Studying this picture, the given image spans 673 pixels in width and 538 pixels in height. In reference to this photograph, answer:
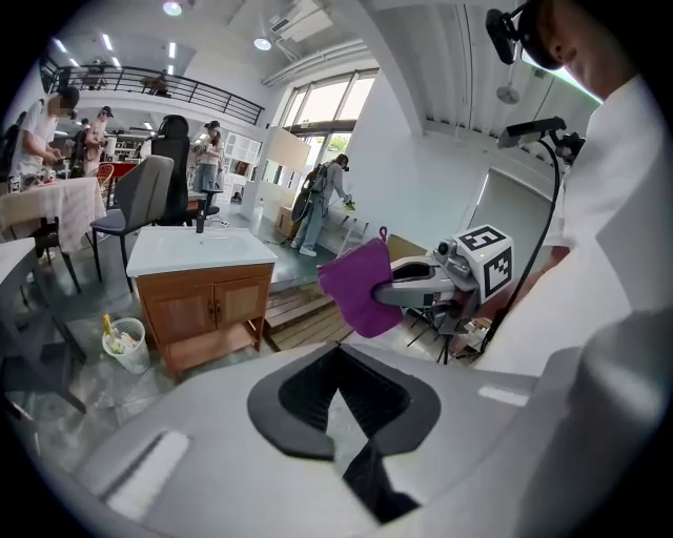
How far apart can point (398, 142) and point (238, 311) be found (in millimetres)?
3274

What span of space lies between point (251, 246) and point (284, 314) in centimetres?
71.0

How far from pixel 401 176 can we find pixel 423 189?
1.460 ft

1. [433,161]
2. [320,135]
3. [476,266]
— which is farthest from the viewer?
[320,135]

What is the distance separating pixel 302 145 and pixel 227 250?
3.67 metres

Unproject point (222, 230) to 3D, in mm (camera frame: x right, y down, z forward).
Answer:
(-703, -221, 837)

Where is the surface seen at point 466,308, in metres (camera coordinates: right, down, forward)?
(0.184, 0.060, 0.186)

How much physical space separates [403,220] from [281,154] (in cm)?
282.2

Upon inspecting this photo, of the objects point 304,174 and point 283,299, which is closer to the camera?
point 283,299

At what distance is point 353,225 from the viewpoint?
2.34m

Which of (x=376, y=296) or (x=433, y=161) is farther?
(x=433, y=161)

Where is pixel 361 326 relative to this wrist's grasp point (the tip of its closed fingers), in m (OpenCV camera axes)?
(0.028, 0.036, 0.117)

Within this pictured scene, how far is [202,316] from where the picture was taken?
23.33 inches

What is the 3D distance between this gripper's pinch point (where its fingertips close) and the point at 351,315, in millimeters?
111

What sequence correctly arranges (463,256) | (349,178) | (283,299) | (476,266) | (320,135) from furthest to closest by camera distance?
(320,135), (349,178), (283,299), (463,256), (476,266)

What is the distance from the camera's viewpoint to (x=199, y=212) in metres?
0.64

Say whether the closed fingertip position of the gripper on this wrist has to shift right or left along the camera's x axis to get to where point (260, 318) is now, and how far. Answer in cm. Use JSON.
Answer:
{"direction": "left", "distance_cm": 51.2}

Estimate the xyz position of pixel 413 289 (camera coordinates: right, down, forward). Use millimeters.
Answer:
(99, 30, 192)

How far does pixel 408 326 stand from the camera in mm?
2216

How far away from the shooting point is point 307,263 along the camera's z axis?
2.23 meters

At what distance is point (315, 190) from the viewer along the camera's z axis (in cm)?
202.9

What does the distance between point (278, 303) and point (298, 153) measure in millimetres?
3461

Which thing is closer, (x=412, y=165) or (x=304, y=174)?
(x=412, y=165)

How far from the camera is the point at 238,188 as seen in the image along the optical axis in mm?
4020

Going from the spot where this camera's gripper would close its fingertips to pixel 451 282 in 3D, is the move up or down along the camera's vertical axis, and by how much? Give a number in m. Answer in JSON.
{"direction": "up", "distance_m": 0.033}

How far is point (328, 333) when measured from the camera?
1.43 m

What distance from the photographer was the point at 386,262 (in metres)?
0.20
